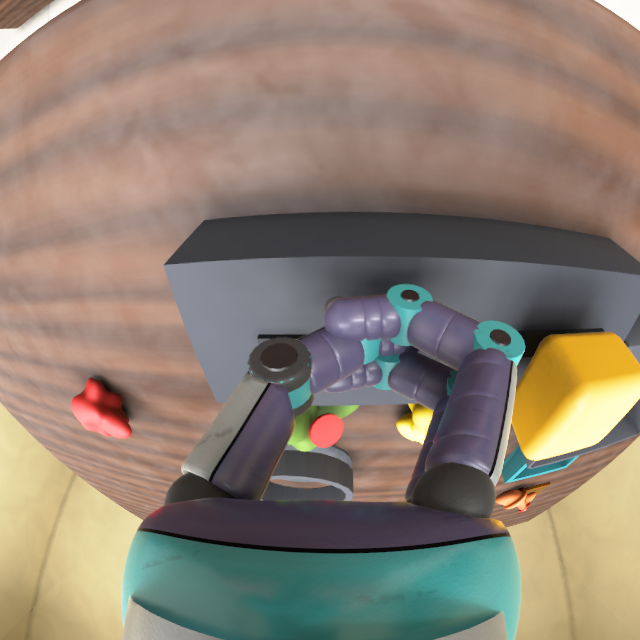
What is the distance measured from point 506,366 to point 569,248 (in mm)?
113

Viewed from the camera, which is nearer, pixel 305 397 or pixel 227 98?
pixel 305 397

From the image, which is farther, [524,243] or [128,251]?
[128,251]

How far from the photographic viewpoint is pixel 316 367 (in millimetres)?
81

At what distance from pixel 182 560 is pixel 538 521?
323.0cm

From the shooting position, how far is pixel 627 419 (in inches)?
10.05

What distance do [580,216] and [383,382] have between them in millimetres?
167

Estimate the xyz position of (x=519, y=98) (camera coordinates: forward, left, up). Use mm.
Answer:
(101, -98, 108)

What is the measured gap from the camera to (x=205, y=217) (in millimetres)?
151

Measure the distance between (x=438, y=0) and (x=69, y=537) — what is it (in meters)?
3.748

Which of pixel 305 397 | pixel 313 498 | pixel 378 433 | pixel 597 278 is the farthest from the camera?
pixel 313 498

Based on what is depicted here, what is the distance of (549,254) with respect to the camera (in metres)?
0.112

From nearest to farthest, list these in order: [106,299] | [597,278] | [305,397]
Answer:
[305,397], [597,278], [106,299]

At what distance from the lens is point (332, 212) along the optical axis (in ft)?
0.484

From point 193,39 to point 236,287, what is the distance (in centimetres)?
12.1

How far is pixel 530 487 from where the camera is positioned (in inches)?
16.95

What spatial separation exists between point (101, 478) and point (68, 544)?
291.6 centimetres

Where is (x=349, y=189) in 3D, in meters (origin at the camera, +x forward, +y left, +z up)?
(0.140, -0.014, 0.063)

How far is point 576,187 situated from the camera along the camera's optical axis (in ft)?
0.406

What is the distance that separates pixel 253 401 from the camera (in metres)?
0.068

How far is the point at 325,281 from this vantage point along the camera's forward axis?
0.380 ft

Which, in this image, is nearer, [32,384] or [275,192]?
[275,192]

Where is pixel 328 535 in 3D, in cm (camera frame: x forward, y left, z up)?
(3.5, -0.1, -2.9)
